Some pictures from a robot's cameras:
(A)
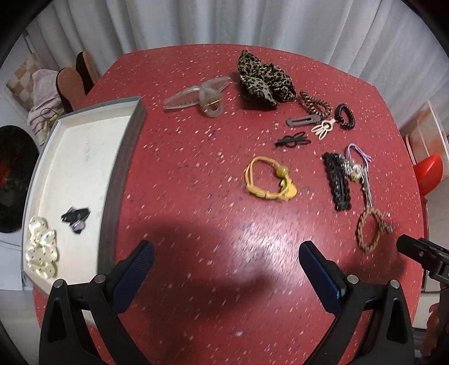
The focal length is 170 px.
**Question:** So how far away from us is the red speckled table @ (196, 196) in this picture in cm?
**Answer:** 18.3

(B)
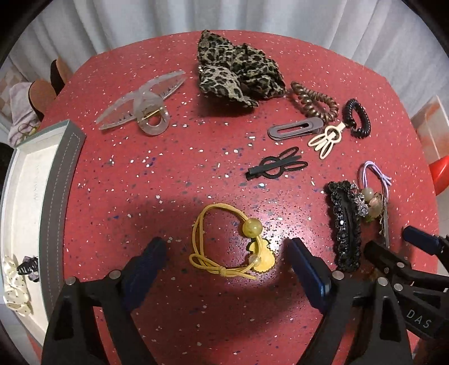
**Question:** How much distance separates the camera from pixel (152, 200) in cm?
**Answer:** 12.7

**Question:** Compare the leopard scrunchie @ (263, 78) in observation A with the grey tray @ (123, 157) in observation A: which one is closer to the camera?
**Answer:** grey tray

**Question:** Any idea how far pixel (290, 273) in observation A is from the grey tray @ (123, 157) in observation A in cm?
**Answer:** 22.6

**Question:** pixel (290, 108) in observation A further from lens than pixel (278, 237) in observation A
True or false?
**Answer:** true

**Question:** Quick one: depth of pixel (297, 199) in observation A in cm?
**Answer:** 18.5

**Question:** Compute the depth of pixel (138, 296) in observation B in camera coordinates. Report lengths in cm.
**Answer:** 6.5

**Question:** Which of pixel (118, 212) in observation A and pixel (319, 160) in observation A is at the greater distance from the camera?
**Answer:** pixel (319, 160) in observation A

